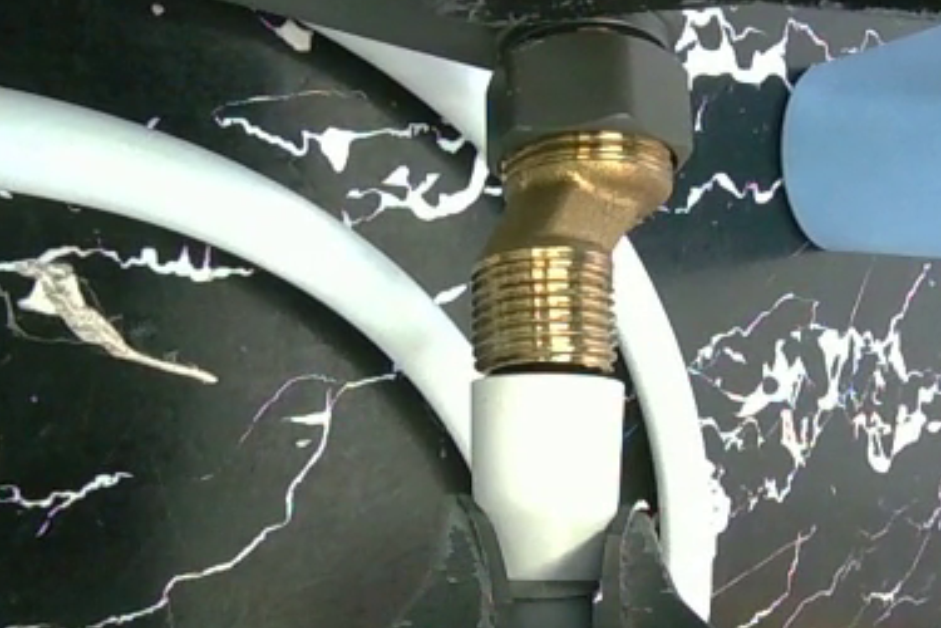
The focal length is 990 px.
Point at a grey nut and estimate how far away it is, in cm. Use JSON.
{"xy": [593, 79], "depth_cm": 13.2}
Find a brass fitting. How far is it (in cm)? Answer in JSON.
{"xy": [580, 192], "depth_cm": 13.4}
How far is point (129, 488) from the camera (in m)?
0.161
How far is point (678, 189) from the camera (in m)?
0.268
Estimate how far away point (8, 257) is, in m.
0.146
